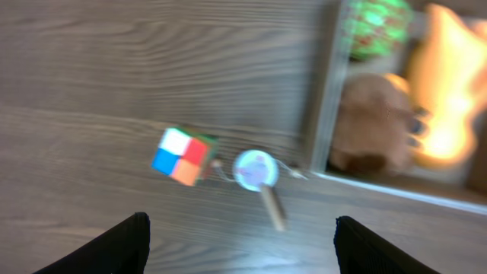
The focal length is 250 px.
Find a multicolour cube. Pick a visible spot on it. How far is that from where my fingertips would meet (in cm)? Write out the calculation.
Where the fingertips would meet: pixel (242, 225), depth ≈ 9.5 cm
Multicolour cube: pixel (186, 151), depth ≈ 26.8 cm
Ahead = object depth - fingertip depth = 26.8 - 9.5 = 17.3 cm
Right of the fingertips ≈ -6.2 cm
Down from the fingertips ≈ -1.9 cm
Straight-line distance = √(ahead² + right² + down²) = √(17.3² + (-6.2)² + (-1.9)²) = 18.5 cm
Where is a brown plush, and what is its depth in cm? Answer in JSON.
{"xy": [370, 151], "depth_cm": 18.9}
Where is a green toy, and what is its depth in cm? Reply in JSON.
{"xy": [379, 18], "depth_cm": 21.9}
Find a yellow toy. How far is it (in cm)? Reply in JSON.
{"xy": [447, 68], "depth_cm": 22.1}
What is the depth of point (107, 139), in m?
0.333
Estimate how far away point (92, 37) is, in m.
0.325
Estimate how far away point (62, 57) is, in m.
0.332
